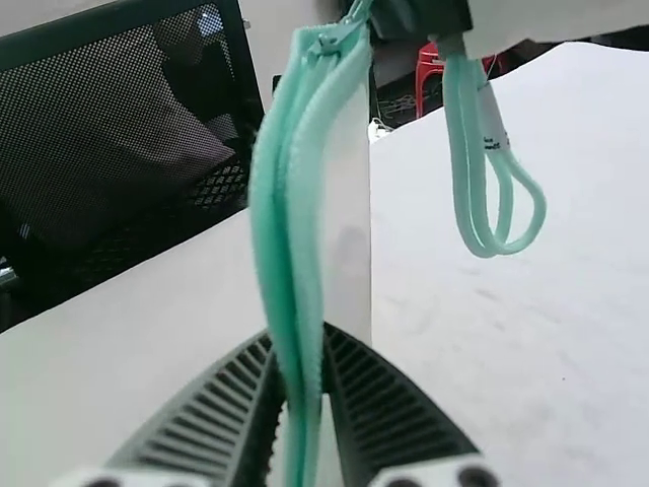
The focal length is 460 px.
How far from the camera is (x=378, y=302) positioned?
341mm

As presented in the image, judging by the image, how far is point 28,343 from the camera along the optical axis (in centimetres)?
40.4

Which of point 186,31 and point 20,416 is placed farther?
point 186,31

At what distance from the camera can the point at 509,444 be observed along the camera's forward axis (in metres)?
0.239

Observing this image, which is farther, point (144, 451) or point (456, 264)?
point (456, 264)

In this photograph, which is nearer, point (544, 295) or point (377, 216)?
point (544, 295)

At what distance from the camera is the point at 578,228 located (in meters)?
0.352

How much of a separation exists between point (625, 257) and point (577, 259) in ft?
0.098

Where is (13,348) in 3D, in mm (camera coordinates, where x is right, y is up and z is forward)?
(-273, -91, 402)

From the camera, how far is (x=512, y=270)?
13.19 inches

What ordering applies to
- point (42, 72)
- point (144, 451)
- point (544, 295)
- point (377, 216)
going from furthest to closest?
point (42, 72) > point (377, 216) > point (544, 295) > point (144, 451)

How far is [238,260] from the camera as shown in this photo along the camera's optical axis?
426 millimetres

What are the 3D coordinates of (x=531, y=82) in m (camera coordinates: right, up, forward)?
(0.258, 0.202, 0.575)

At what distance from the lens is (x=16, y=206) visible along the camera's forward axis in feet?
2.526

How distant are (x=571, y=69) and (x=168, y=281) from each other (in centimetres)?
54.4

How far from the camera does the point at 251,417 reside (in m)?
0.094

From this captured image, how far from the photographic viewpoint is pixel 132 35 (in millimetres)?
673

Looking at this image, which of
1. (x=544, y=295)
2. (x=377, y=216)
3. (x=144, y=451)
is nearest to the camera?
(x=144, y=451)

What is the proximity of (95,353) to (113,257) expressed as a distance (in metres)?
0.542

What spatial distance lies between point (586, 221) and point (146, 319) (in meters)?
0.366

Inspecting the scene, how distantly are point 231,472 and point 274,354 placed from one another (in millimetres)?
32

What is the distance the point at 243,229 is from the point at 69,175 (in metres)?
0.465

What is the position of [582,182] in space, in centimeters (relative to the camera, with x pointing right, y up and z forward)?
(22.2, 5.4, 39.7)
